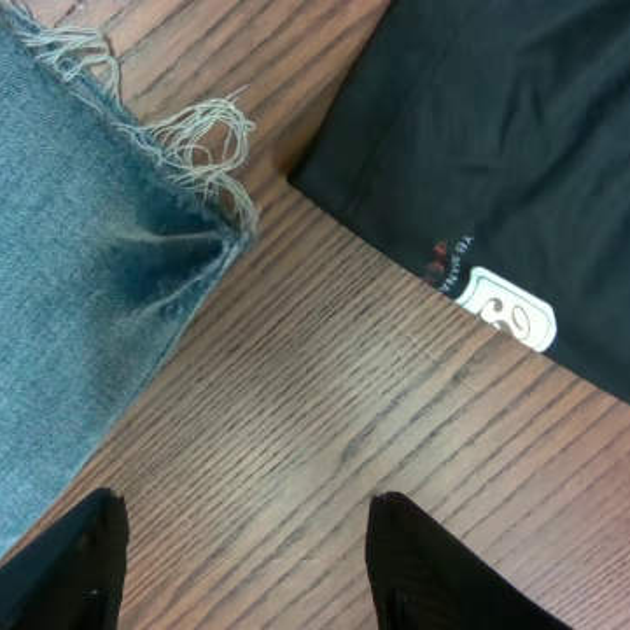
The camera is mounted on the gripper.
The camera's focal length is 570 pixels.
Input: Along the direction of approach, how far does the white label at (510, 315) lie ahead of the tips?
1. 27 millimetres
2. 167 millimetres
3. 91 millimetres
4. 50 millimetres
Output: 3
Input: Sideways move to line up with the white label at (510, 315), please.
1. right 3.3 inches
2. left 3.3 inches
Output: 1
